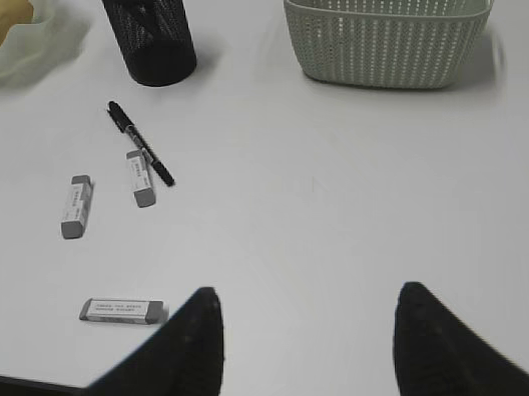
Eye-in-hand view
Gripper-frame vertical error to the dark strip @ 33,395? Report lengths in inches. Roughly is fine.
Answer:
down by 7
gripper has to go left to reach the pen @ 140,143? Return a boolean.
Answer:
True
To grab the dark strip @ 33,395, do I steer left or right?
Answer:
left
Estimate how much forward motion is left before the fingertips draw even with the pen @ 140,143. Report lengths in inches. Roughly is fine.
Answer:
14
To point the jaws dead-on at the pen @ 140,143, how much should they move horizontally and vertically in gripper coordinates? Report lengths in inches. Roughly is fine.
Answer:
left by 6, down by 2
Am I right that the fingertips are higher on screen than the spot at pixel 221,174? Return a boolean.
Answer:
False
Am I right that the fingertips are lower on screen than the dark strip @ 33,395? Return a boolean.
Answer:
False
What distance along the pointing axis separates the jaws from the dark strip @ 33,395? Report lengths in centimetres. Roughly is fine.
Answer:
16
